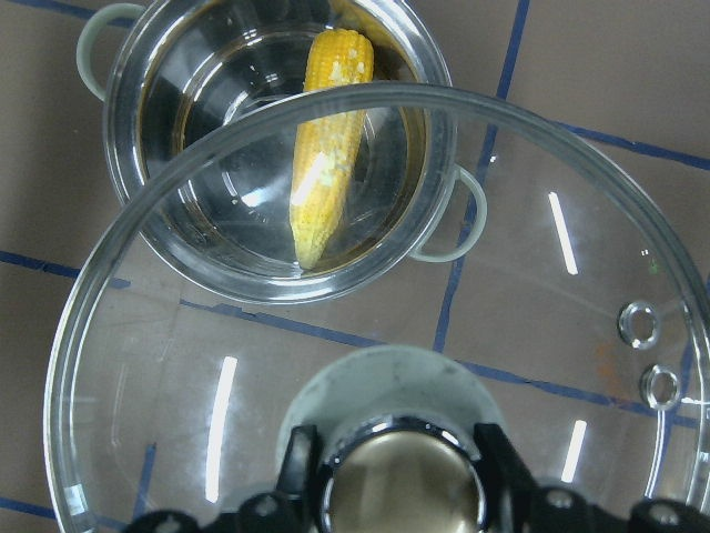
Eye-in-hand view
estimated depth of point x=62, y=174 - 0.486m.
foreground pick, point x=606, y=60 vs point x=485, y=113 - Point x=485, y=113.
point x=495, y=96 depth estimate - 0.474m.
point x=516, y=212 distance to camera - 0.480m.
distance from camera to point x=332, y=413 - 0.148m.
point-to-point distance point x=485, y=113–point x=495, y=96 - 0.315m.
